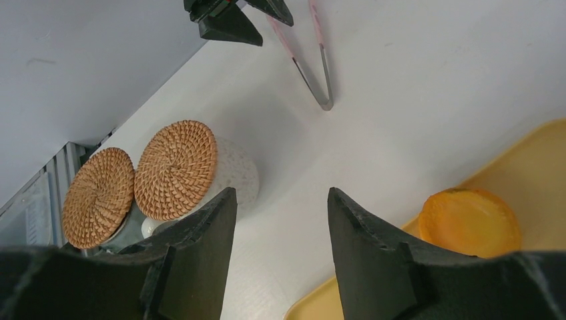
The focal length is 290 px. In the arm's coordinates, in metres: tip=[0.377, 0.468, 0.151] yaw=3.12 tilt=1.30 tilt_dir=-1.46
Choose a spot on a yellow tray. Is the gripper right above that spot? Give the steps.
Yellow tray: pixel (534, 167)
Where the gripper would land: (350, 228)
Gap right in the image ~ 0.147 m
Gap up in the image ~ 0.036 m
Image right, in the arm's axes = (cos(yaw), sin(yaw)) = (cos(3.12), sin(3.12)) = (-1.000, 0.022)
Image up, in the arm's axes = (-sin(yaw), cos(yaw)) = (-0.022, -1.000)
Move = gap right * image right + gap up * image up = 0.147 * (-1.000, 0.022) + 0.036 * (-0.022, -1.000) = (-0.148, -0.033) m
Target = tip + move = (0.377, 0.468) + (-0.148, -0.033) = (0.229, 0.435) m
Length of the move = sqrt((-0.148)**2 + (-0.033)**2) = 0.152 m
Lined up (within 0.02 m)? 0.152 >= 0.02, so no
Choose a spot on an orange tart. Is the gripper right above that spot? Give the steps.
Orange tart: pixel (468, 221)
Where the gripper would land: (350, 228)
Gap right in the image ~ 0.093 m
Gap up in the image ~ -0.004 m
Image right, in the arm's axes = (cos(yaw), sin(yaw)) = (cos(3.12), sin(3.12)) = (-1.000, 0.022)
Image up, in the arm's axes = (-sin(yaw), cos(yaw)) = (-0.022, -1.000)
Move = gap right * image right + gap up * image up = 0.093 * (-1.000, 0.022) + (-0.004) * (-0.022, -1.000) = (-0.093, 0.006) m
Target = tip + move = (0.377, 0.468) + (-0.093, 0.006) = (0.284, 0.474) m
Length of the move = sqrt((-0.093)**2 + 0.006**2) = 0.093 m
Lined up (within 0.02 m)? 0.093 >= 0.02, so no
